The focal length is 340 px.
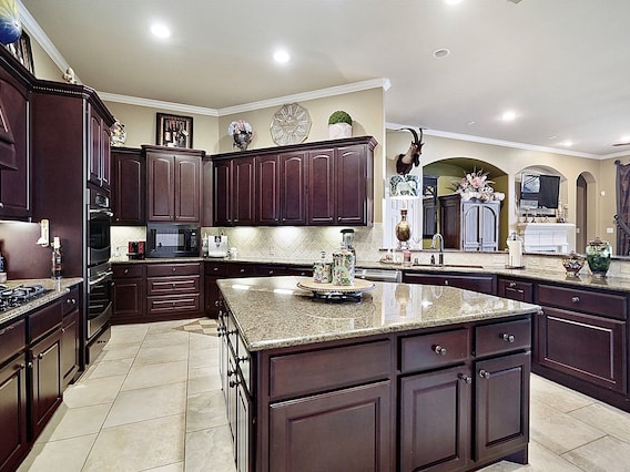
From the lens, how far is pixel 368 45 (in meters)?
3.67

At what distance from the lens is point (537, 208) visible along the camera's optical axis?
771 cm

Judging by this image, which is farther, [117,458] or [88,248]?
[88,248]

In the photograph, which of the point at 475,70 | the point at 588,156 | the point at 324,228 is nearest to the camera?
the point at 475,70

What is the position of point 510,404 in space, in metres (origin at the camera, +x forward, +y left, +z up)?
(1.82, -1.05, -0.91)

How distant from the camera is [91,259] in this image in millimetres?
3227

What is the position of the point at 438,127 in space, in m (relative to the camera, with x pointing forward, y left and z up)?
(6.44, -2.35, 2.05)

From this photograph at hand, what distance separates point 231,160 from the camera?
17.4ft

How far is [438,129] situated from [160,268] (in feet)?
17.9

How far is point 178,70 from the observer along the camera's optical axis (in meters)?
4.30

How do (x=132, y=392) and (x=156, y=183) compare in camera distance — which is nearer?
(x=132, y=392)

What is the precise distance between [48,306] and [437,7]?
3.83 meters

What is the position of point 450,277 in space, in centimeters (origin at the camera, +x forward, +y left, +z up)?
(378, -151, -46)

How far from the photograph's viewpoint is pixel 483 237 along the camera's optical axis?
22.0ft

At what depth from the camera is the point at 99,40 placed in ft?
12.0

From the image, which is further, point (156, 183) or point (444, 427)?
point (156, 183)

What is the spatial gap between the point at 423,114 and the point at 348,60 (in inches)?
88.6

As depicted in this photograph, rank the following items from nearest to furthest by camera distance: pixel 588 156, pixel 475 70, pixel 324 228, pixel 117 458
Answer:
pixel 117 458, pixel 475 70, pixel 324 228, pixel 588 156

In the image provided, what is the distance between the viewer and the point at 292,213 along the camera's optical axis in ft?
16.0

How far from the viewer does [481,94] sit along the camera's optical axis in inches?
191

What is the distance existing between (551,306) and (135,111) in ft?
19.3

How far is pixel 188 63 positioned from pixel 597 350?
4.99 m

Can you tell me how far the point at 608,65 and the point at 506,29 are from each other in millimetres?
1738
